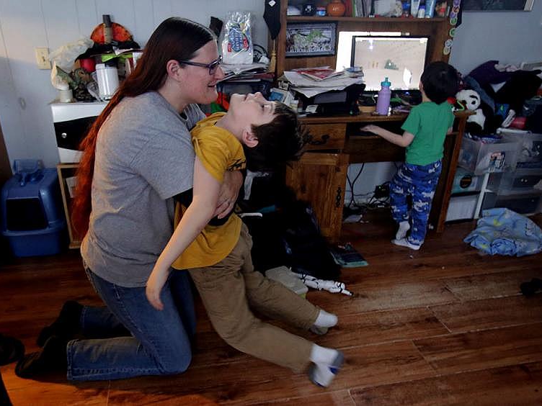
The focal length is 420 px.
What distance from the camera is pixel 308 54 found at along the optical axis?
2.69 metres

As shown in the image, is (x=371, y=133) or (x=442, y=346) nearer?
(x=442, y=346)

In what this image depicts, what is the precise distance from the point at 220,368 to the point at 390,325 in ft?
2.61

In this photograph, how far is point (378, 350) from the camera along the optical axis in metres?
1.79

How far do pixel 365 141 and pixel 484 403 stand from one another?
1.77 m

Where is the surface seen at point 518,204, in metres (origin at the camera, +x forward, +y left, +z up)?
(3.09, -1.82, -0.01)

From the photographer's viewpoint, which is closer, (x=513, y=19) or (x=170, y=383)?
(x=170, y=383)

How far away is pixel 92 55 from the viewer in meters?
2.31

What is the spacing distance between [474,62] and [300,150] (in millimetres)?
2314

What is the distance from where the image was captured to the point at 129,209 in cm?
125

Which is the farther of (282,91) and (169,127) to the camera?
(282,91)

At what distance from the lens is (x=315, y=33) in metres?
2.66

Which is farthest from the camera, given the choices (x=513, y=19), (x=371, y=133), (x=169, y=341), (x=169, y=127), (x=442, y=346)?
(x=513, y=19)

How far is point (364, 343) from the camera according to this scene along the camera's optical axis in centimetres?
182

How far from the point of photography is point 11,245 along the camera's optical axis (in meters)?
2.42

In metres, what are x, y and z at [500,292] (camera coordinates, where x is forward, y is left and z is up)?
(2.21, -1.20, -0.47)

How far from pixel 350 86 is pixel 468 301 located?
1348 mm

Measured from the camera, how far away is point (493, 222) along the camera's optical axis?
2.85 meters

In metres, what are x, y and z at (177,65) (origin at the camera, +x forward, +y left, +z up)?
(1.20, 0.26, 0.39)

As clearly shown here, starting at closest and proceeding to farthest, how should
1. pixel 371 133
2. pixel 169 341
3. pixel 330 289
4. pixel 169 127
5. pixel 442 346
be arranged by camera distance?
pixel 169 127, pixel 169 341, pixel 442 346, pixel 330 289, pixel 371 133

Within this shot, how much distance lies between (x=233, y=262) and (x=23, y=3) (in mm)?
2012

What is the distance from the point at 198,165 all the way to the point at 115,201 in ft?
0.98

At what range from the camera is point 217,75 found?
129cm
